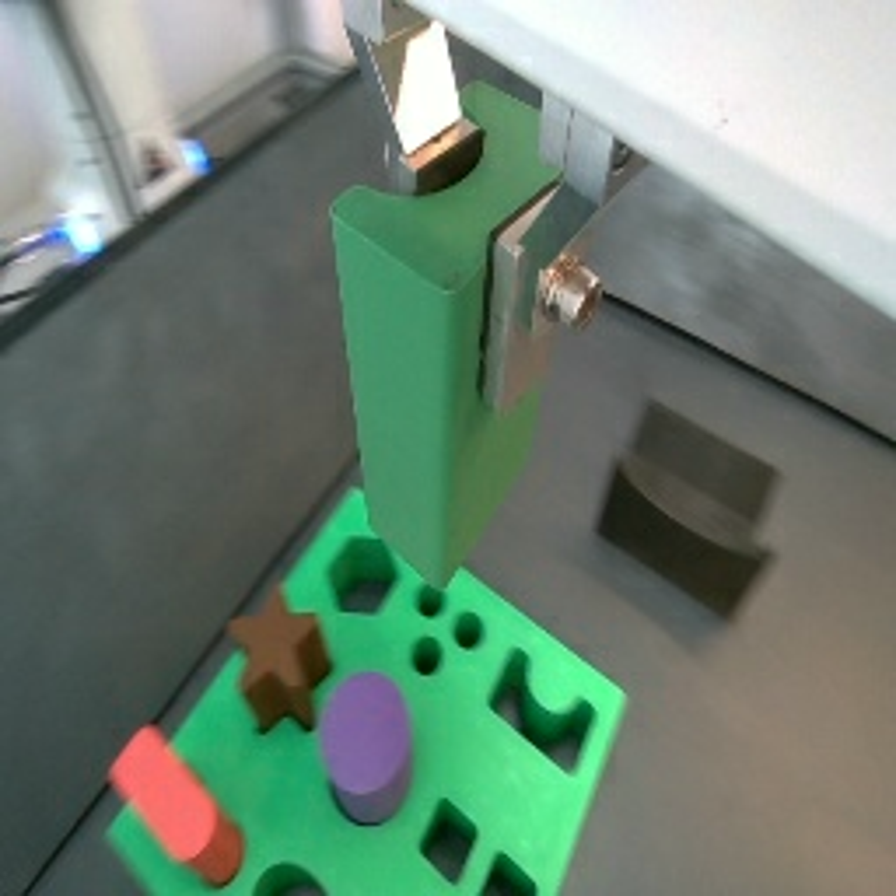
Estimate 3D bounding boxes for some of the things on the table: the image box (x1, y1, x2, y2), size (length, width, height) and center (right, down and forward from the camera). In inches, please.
black curved block: [598, 402, 777, 616], [4.5, 4.3, 2.5], [8.0, 1.1, 18.1] in

